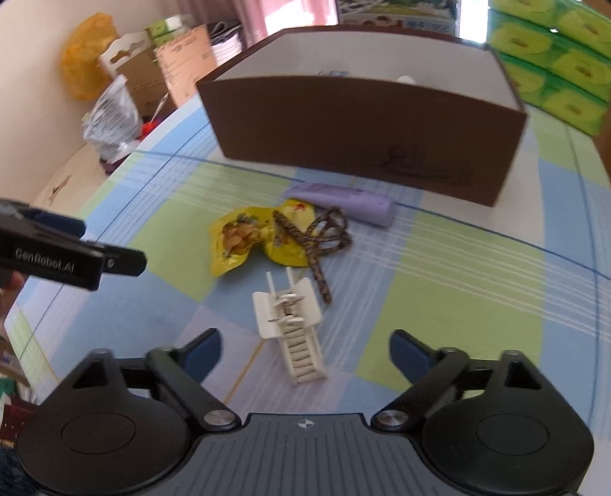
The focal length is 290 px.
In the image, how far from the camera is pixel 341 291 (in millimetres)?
243

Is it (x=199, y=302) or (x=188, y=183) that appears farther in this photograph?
(x=188, y=183)

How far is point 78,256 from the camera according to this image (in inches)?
4.66

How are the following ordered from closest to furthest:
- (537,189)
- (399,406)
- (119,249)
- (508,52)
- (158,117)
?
(399,406) → (119,249) → (537,189) → (508,52) → (158,117)

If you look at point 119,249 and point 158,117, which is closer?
point 119,249

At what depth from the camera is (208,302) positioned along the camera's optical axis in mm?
253

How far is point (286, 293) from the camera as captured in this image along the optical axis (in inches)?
7.81

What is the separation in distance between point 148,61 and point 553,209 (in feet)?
4.353

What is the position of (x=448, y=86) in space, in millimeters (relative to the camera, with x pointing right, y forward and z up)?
(229, 382, 265)

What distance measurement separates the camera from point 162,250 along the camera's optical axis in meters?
0.302

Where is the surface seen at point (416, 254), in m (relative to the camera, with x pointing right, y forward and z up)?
(0.100, 0.253, -0.005)

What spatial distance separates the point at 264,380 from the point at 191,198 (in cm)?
24.3

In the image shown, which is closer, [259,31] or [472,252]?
[472,252]

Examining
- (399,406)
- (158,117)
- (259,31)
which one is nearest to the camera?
(399,406)

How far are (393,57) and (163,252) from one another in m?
0.438

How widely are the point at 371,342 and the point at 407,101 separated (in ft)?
0.660

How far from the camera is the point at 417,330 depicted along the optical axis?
0.211m

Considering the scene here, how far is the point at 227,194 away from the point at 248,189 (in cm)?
2.6

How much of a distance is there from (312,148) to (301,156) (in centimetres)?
2.1

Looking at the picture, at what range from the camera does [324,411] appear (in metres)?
0.185

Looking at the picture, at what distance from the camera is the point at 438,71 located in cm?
37.1

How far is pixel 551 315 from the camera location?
0.624 ft

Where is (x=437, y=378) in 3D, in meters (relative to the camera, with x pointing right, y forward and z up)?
(0.037, 0.070, -0.036)
